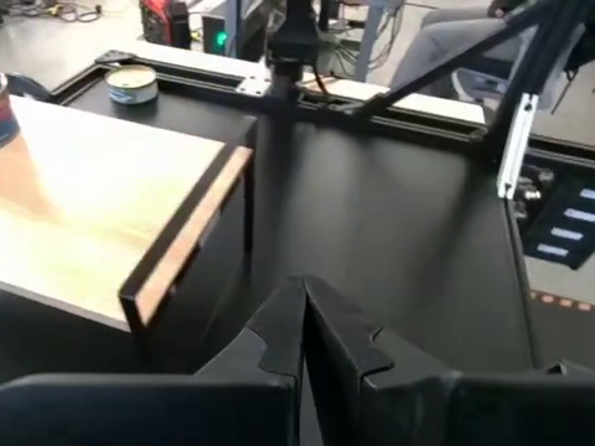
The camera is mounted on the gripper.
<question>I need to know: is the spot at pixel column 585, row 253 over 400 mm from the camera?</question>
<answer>Yep</answer>
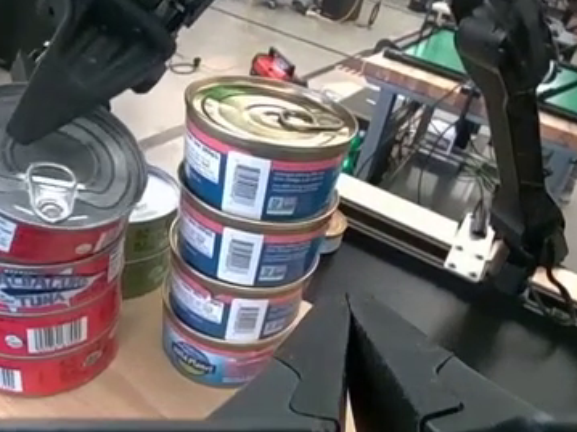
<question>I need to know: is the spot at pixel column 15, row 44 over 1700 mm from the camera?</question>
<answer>Yep</answer>
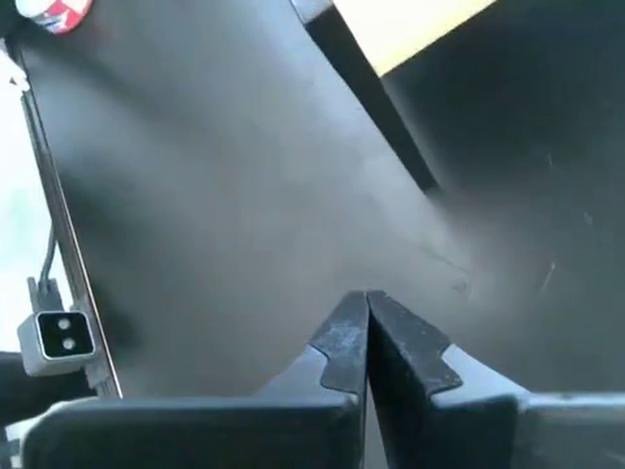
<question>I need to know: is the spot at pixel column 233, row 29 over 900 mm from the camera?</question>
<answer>Nope</answer>
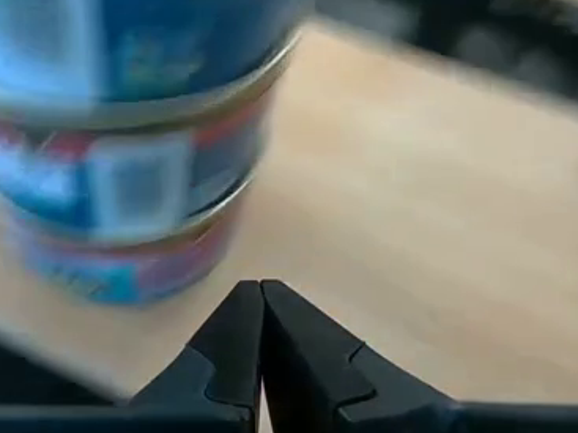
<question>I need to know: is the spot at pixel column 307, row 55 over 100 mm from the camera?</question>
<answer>Yep</answer>
